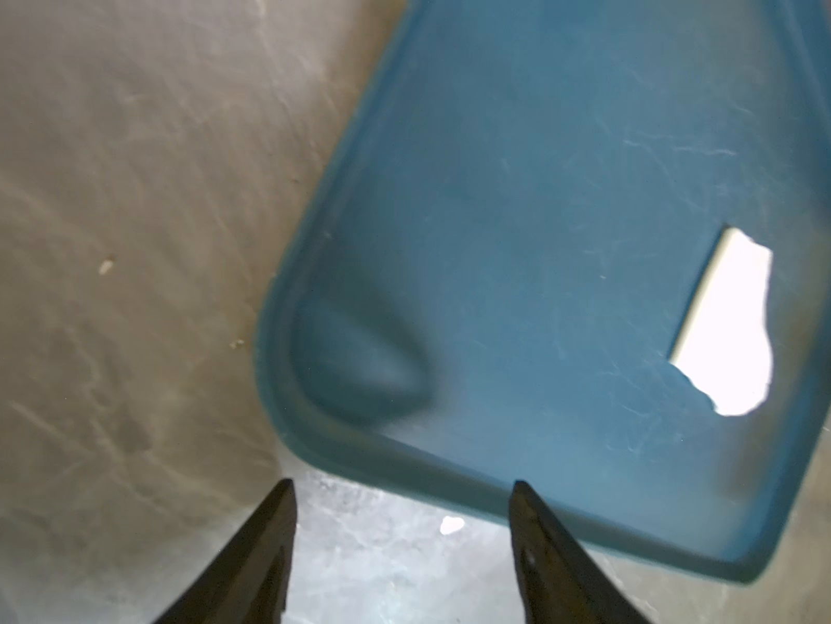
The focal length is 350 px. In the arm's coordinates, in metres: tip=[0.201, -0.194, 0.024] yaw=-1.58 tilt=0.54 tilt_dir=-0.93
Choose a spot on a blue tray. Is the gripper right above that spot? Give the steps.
Blue tray: at (559, 146)
Spot straight below the gripper: (373, 461)
Gap right in the image ≈ 0.071 m
Gap up in the image ≈ 0.096 m
Image right, in the arm's axes = (cos(yaw), sin(yaw)) = (cos(-1.58), sin(-1.58)) = (-0.009, -1.000)
Image up, in the arm's axes = (-sin(yaw), cos(yaw)) = (1.000, -0.009)
Move = gap right × image right + gap up × image up = 0.071 × (-0.009, -1.000) + 0.096 × (1.000, -0.009) = (0.095, -0.072) m
New position = tip + move = (0.201, -0.194) + (0.095, -0.072) = (0.296, -0.266) m
Distance to move = √(0.095² + (-0.072)²) = 0.119 m
Lined up (within 0.02 m)? 0.119 ≥ 0.02, so no
